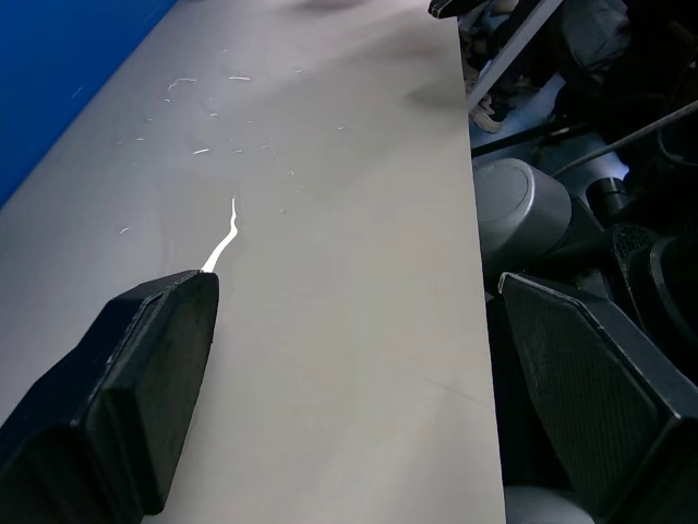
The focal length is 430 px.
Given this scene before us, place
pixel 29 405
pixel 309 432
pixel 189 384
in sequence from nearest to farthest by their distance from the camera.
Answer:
1. pixel 29 405
2. pixel 189 384
3. pixel 309 432

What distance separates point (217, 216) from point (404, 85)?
0.16 metres

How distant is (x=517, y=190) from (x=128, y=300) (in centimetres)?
32.2

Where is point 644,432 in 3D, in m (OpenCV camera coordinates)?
(0.040, 0.022, 0.056)

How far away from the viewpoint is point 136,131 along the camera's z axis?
0.539ft

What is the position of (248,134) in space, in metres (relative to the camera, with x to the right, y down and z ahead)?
(-0.042, -0.055, 0.182)

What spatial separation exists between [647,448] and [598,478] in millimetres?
11

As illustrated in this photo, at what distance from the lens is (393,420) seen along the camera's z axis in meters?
0.13

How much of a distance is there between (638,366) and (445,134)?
19.7cm

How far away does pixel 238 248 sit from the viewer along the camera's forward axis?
0.476ft

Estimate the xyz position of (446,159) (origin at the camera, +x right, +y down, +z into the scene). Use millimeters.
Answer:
(52, -54, 222)

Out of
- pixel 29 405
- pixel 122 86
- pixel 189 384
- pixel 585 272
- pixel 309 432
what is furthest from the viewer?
pixel 585 272

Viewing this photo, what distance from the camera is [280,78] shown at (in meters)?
0.21

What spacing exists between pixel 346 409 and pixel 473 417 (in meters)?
0.04

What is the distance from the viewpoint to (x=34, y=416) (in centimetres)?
5.3

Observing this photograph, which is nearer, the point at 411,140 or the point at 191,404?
the point at 191,404

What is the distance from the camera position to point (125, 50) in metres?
0.18

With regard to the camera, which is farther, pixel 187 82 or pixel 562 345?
pixel 187 82

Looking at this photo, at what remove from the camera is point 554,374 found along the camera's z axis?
0.246 ft

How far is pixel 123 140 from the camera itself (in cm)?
15.9

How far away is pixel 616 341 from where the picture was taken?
0.207 ft

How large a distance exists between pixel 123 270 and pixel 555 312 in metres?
0.12

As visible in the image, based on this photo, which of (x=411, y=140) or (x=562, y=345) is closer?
(x=562, y=345)
